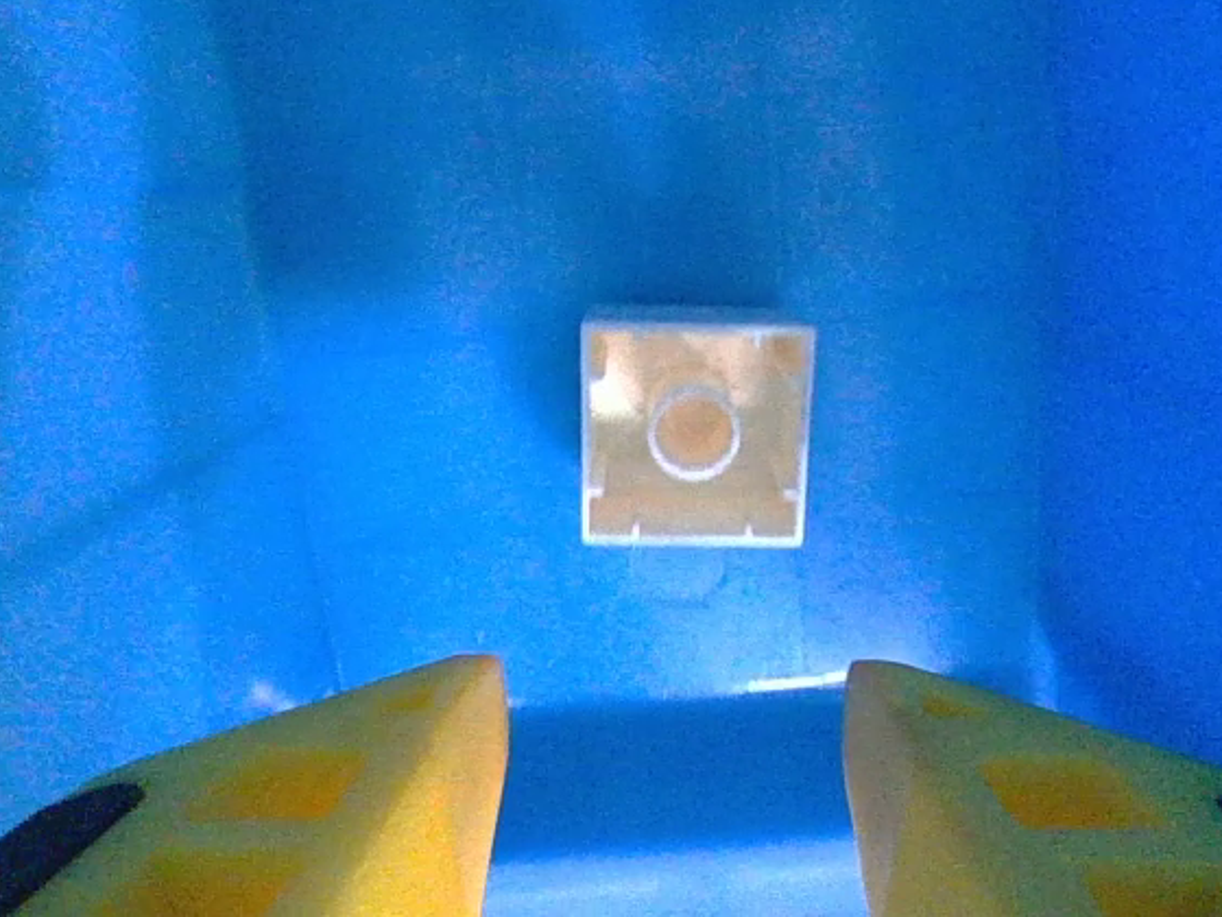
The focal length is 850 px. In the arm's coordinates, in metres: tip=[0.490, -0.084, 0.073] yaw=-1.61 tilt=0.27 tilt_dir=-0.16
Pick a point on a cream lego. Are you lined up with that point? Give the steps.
Cream lego: at (695, 429)
Going straight down, the gripper lands at: (663, 531)
Gap right in the picture ≈ 0.004 m
Gap up in the picture ≈ 0.024 m
Picture right, in the arm's axes = (cos(yaw), sin(yaw)) = (cos(-1.61), sin(-1.61)) = (-0.039, -0.999)
Picture up, in the arm's axes = (-sin(yaw), cos(yaw)) = (0.999, -0.039)
Move = gap right × picture right + gap up × picture up = 0.004 × (-0.039, -0.999) + 0.024 × (0.999, -0.039) = (0.024, -0.005) m
New position = tip + move = (0.490, -0.084) + (0.024, -0.005) = (0.514, -0.089) m
Length of the move = √(0.024² + (-0.005)²) = 0.025 m
Lined up (within 0.02 m)? 0.025 ≥ 0.02, so no
